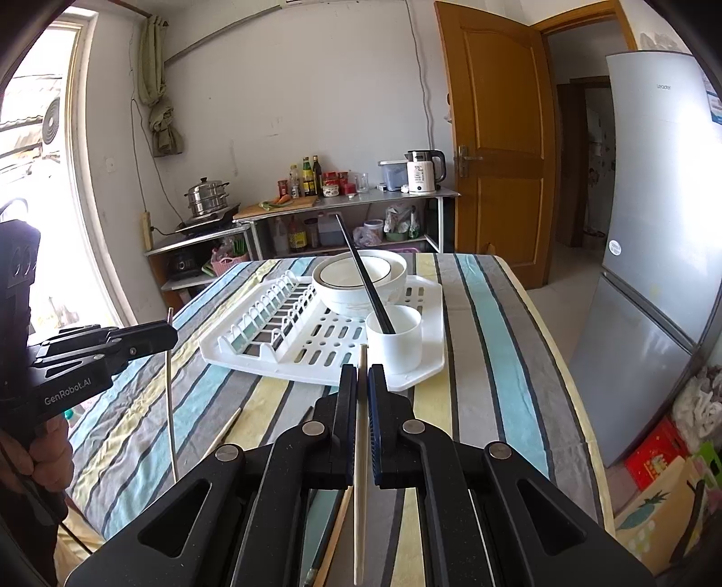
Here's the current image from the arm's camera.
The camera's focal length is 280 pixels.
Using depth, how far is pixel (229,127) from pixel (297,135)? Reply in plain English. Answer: The real-world distance between pixel (229,127) and pixel (297,135) is approximately 48.6 centimeters.
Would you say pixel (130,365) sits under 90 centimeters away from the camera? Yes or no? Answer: Yes.
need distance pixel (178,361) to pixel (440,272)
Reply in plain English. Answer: In the real scene, pixel (178,361) and pixel (440,272) are separated by 54.9 centimeters, point to point.
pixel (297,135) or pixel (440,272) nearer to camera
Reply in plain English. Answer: Between pixel (297,135) and pixel (440,272), the one closer to the camera is pixel (440,272).
